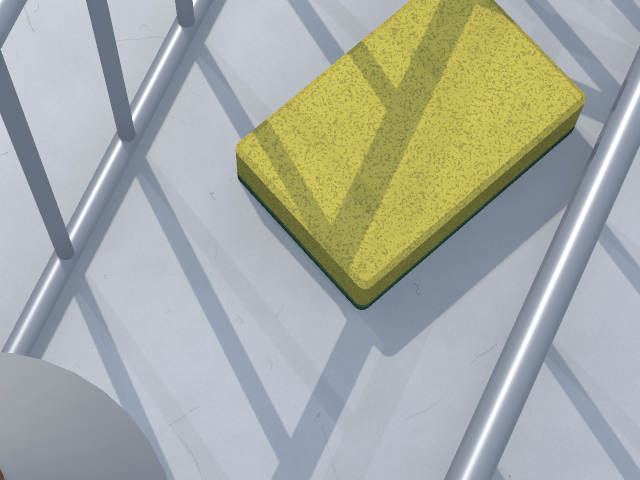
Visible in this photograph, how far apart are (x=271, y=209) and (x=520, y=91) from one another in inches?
3.71

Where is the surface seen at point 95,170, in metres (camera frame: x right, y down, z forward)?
(-0.079, -0.024, 0.708)

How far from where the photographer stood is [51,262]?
0.688 m

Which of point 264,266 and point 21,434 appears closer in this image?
point 21,434

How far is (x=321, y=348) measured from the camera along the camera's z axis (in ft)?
2.270

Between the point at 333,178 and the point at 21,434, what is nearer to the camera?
the point at 21,434

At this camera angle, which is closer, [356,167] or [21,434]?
[21,434]

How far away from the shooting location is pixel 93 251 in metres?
0.700

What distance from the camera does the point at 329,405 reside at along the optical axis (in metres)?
0.687

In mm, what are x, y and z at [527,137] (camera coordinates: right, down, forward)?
(70, -35, 680)

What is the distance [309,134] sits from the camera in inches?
26.74

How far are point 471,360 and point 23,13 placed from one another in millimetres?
202

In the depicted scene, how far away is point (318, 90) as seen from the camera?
68.3 centimetres

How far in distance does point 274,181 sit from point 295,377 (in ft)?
0.224

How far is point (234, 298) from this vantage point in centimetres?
69.6

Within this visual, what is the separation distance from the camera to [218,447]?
68.2 centimetres

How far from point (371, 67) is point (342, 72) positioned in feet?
0.033

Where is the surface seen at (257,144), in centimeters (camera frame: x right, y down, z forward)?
(-2.1, -3.2, 67.8)

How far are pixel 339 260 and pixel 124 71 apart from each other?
0.113 metres

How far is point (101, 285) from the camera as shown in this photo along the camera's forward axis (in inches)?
27.42

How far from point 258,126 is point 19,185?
0.295 ft
